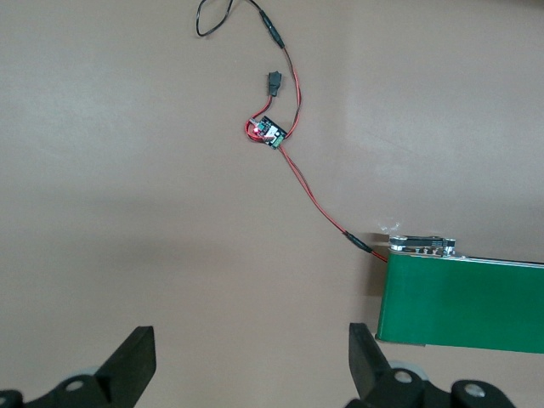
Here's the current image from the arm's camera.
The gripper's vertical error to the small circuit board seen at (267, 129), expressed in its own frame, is 6.2 inches up.
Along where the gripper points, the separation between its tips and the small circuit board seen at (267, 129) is 15.7 inches.
